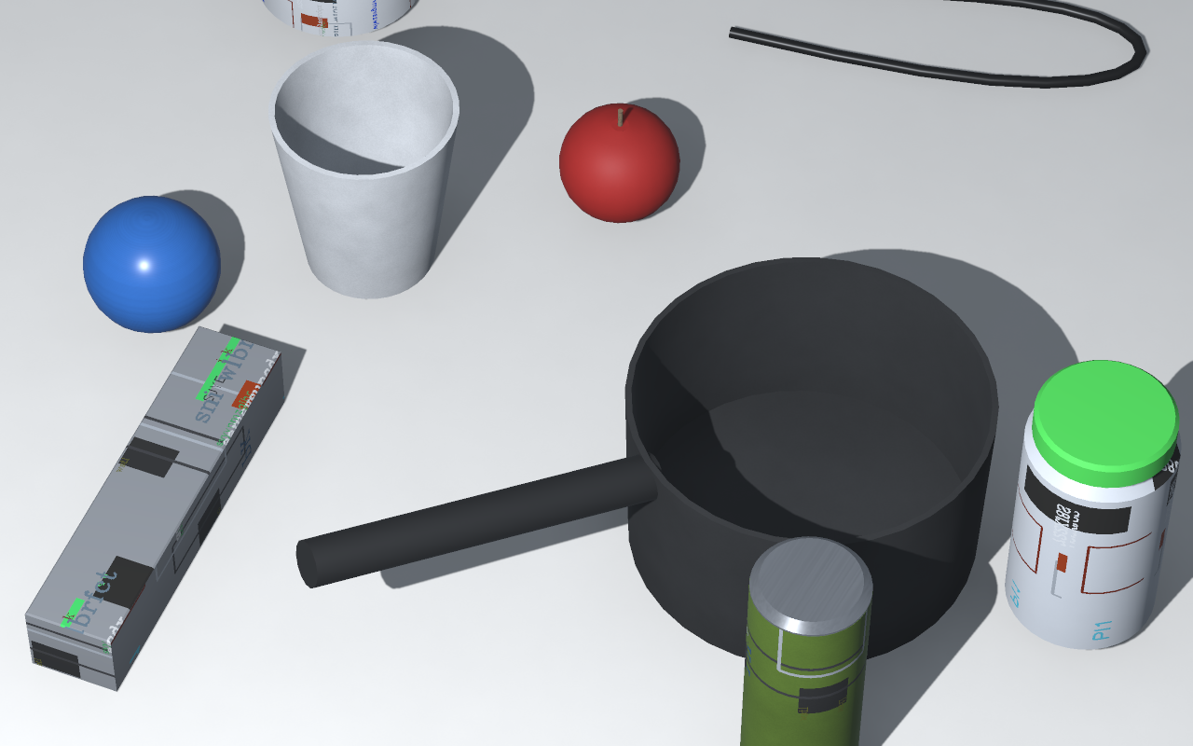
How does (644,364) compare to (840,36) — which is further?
(840,36)

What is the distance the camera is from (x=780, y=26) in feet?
7.406

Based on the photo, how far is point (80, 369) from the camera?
6.907 ft

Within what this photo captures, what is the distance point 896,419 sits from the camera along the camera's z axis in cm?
208.4

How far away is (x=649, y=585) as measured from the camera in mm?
2018

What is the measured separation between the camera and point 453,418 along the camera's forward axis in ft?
6.848

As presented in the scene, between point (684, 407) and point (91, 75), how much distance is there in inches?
15.00

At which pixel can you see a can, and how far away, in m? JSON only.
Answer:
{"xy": [806, 645], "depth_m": 1.851}

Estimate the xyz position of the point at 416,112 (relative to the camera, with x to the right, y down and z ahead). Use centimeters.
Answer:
(-8.8, -12.7, 212.3)

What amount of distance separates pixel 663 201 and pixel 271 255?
0.642 ft

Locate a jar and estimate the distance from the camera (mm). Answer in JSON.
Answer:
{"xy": [1092, 504], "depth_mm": 1913}

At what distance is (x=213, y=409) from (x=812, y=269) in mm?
288

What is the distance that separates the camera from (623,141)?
2130mm

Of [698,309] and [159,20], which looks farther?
[159,20]

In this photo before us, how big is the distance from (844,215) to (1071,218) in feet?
0.372

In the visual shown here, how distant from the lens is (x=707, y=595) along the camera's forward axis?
6.476 feet

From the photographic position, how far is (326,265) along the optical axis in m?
2.121

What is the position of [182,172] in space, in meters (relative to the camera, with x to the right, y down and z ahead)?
(-0.209, -0.101, 2.188)
